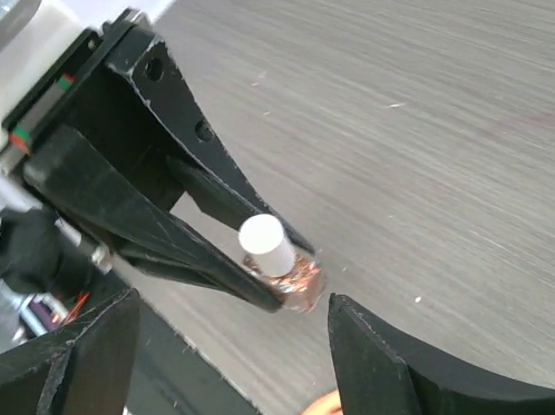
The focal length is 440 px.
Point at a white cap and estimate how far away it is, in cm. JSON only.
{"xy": [265, 243], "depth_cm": 15.7}
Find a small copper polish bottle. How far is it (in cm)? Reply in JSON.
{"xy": [283, 267], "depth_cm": 17.3}
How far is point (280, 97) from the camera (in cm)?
57.9
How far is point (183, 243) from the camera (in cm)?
17.9
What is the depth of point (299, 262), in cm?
18.4
